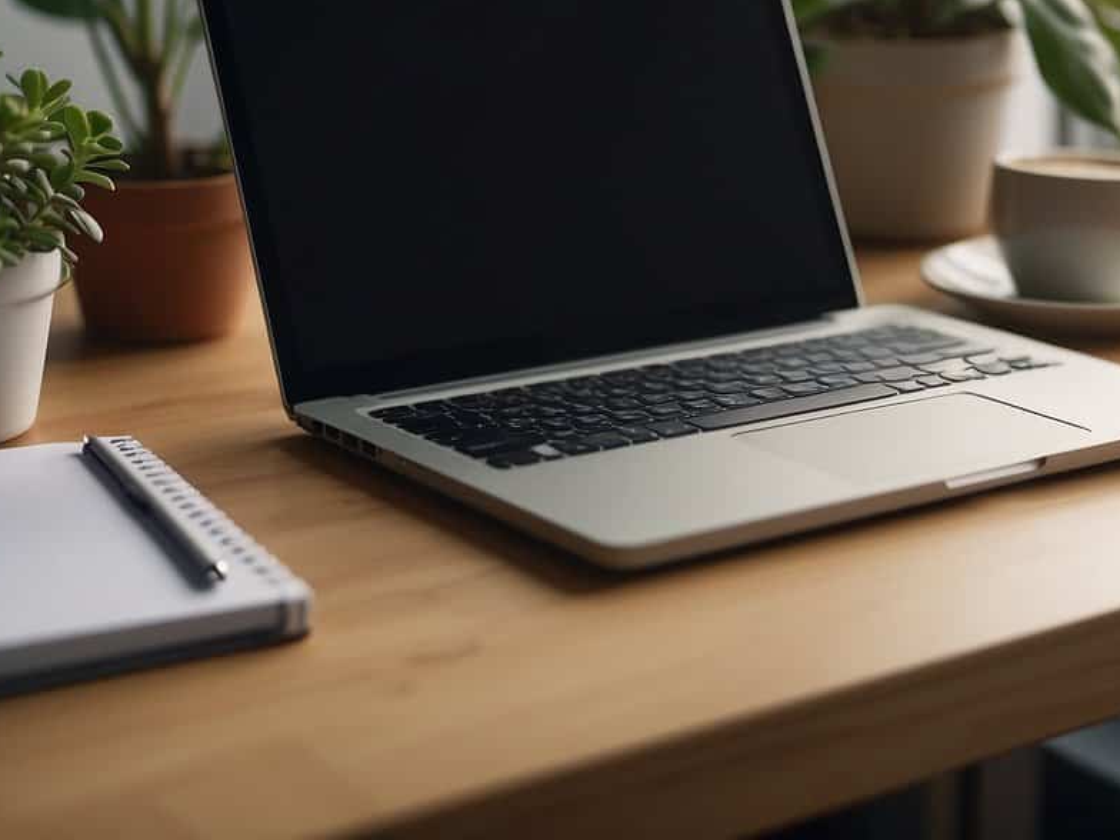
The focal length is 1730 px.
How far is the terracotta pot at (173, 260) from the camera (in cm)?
98.3
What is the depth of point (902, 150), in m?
1.278
